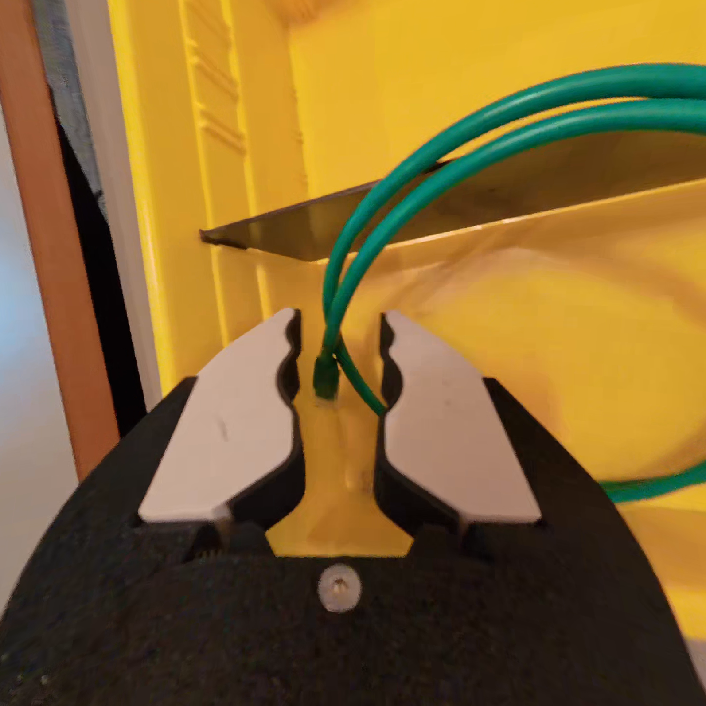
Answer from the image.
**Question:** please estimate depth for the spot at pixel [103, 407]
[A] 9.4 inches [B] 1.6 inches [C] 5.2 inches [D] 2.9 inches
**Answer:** [A]

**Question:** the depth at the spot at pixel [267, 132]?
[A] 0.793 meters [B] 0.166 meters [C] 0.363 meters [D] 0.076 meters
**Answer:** [B]

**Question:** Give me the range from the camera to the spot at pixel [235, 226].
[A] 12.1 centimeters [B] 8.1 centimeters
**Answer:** [A]

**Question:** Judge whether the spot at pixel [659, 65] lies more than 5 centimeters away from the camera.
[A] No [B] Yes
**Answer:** [B]

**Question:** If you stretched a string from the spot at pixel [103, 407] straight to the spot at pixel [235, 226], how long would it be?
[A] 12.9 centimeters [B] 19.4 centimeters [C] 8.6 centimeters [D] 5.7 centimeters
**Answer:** [B]

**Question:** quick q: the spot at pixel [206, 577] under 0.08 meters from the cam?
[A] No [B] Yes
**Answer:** [B]

